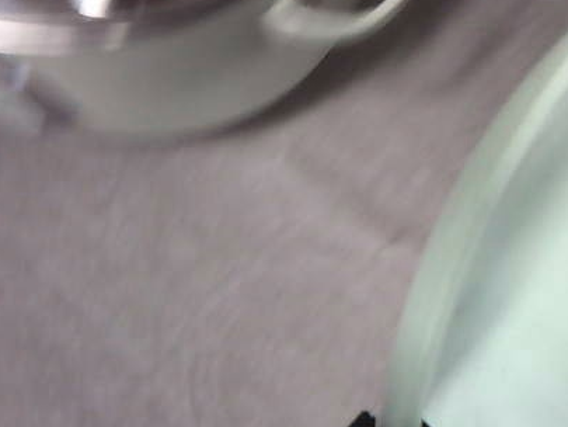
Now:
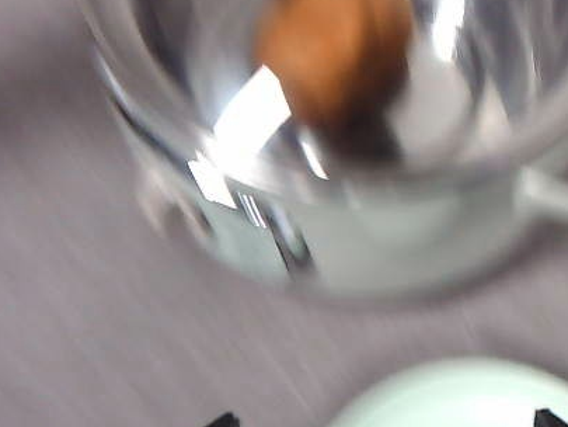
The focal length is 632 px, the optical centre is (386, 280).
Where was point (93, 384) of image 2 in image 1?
out of view
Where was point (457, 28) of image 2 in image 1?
out of view
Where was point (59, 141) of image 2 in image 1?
out of view
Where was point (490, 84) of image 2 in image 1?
out of view
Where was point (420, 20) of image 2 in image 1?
out of view
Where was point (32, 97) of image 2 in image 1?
out of view
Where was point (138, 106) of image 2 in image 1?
out of view
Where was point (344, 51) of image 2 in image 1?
out of view
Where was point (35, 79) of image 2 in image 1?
out of view
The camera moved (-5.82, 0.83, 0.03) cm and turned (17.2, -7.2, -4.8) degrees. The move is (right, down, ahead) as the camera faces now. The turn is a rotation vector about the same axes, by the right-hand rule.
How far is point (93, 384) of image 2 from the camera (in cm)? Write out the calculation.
Same point in image 1: out of view, so can't triangulate
Estimated depth ≈ 34.5 cm
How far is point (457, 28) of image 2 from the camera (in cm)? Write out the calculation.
Same point in image 1: out of view, so can't triangulate
Estimated depth ≈ 37.3 cm
